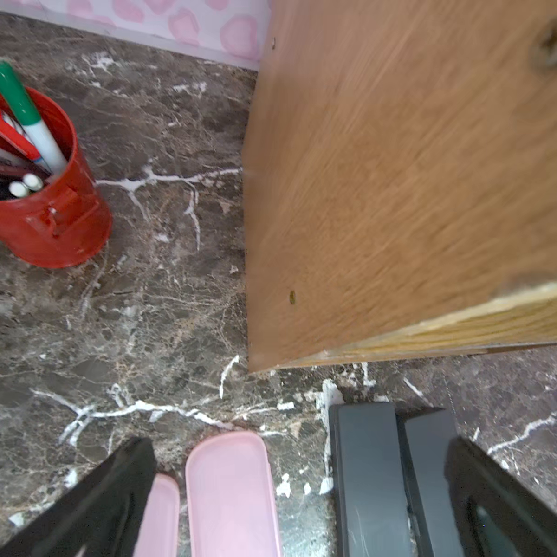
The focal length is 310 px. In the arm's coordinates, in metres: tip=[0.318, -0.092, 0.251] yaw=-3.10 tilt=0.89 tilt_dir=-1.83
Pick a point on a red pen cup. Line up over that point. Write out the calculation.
Red pen cup: at (42, 211)
Where the gripper would land: (214, 422)
Error right in the picture ≈ -0.143 m
Error up in the picture ≈ 0.134 m
Picture right, in the arm's axes = (cos(yaw), sin(yaw)) = (cos(-3.10), sin(-3.10)) = (-0.999, -0.042)
Picture up, in the arm's axes = (-sin(yaw), cos(yaw)) = (0.042, -0.999)
Move = error right × picture right + error up × picture up = -0.143 × (-0.999, -0.042) + 0.134 × (0.042, -0.999) = (0.148, -0.128) m
Target = tip + move = (0.318, -0.092) + (0.148, -0.128) = (0.466, -0.220) m
Distance to move = √(0.148² + (-0.128)²) = 0.196 m
Lined up already (within 0.02 m)? 0.196 ≥ 0.02, so no
